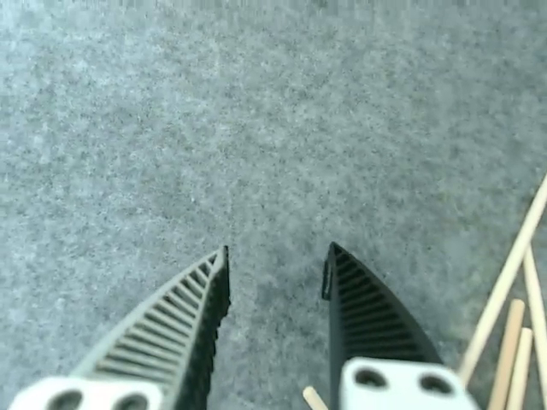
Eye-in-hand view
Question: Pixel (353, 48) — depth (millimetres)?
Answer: 210 mm

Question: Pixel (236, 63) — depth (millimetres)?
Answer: 204 mm

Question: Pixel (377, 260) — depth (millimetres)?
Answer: 188 mm

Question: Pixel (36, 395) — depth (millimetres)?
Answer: 69 mm

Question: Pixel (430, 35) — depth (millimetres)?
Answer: 216 mm

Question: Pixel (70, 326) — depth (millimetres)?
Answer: 171 mm

